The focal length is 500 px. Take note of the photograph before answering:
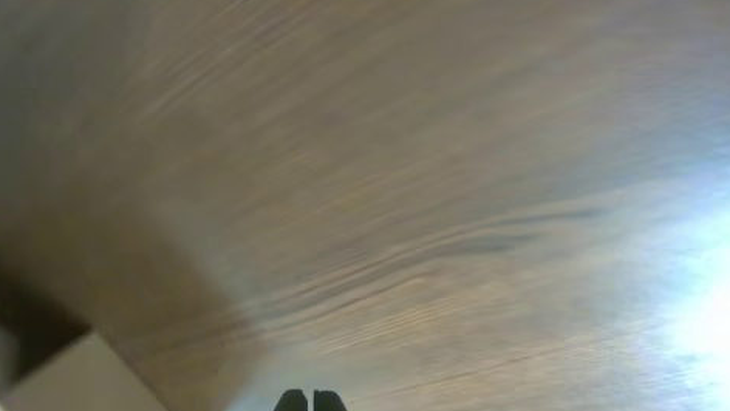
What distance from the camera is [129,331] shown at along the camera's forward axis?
39.2 centimetres

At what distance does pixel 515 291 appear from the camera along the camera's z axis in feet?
1.03

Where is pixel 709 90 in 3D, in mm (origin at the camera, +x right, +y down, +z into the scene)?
(166, -56, 264)

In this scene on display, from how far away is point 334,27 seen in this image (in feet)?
0.95

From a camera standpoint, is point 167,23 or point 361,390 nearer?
point 167,23

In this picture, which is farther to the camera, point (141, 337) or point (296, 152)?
point (141, 337)

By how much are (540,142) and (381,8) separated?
0.375 feet

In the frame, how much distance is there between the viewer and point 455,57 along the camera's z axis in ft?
0.93

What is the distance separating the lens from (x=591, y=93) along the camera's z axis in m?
0.27

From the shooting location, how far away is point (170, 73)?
32.0 centimetres

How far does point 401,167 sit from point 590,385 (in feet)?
0.59

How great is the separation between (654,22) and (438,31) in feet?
0.34

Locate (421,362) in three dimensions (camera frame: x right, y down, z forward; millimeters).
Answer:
(37, 107, 341)

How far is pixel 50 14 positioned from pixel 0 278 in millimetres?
238

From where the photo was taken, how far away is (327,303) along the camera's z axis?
343 mm

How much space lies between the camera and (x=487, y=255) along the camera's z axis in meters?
0.31

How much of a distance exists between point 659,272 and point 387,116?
17.4 cm

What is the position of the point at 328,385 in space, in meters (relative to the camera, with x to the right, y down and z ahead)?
(-0.027, 0.133, 0.363)

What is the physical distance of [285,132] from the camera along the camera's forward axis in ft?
1.03

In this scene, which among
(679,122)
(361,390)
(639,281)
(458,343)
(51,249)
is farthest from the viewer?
(51,249)

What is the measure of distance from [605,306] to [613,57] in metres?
0.14

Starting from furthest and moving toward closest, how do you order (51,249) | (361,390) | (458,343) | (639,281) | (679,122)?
(51,249)
(361,390)
(458,343)
(639,281)
(679,122)

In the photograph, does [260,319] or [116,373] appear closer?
[260,319]
